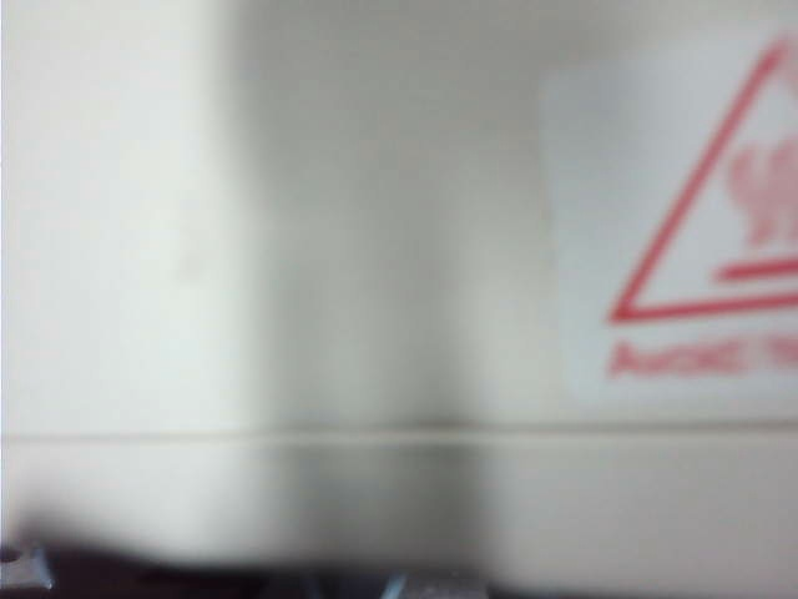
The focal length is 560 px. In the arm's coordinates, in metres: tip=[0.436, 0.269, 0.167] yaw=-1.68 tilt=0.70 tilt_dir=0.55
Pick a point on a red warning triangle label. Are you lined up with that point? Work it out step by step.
Red warning triangle label: pixel (711, 238)
Spot straight below the gripper: (413, 432)
Error right in the image ≈ 0.059 m
Error up in the image ≈ 0.025 m
Image right, in the arm's axes = (cos(yaw), sin(yaw)) = (cos(-1.68), sin(-1.68)) = (-0.109, -0.994)
Image up, in the arm's axes = (-sin(yaw), cos(yaw)) = (0.994, -0.109)
Move = error right × image right + error up × image up = 0.059 × (-0.109, -0.994) + 0.025 × (0.994, -0.109) = (0.018, -0.061) m
Goal = tip + move = (0.436, 0.269) + (0.018, -0.061) = (0.454, 0.208) m
Distance to move = √(0.018² + (-0.061)²) = 0.064 m
Lined up (within 0.02 m)? 0.064 ≥ 0.02, so no
